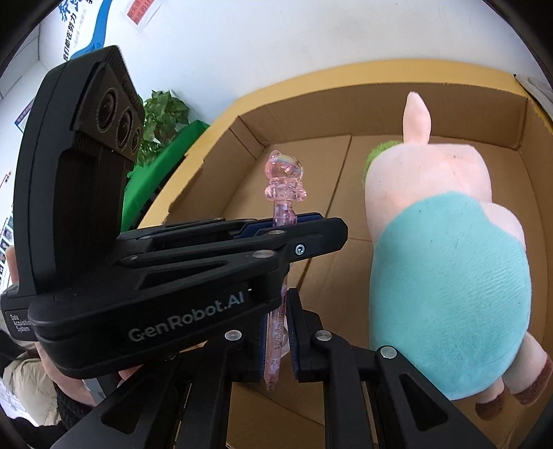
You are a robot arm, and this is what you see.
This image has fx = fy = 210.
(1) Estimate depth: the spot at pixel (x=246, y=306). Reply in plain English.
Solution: Its depth is about 66mm.
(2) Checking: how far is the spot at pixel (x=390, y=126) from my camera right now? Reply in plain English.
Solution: That's 209mm.
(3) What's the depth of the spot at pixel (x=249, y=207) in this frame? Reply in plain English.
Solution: 300mm, roughly.
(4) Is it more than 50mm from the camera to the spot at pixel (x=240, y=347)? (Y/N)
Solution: Y
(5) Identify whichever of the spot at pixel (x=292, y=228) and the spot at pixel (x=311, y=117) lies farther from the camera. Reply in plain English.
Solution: The spot at pixel (x=311, y=117), by depth.
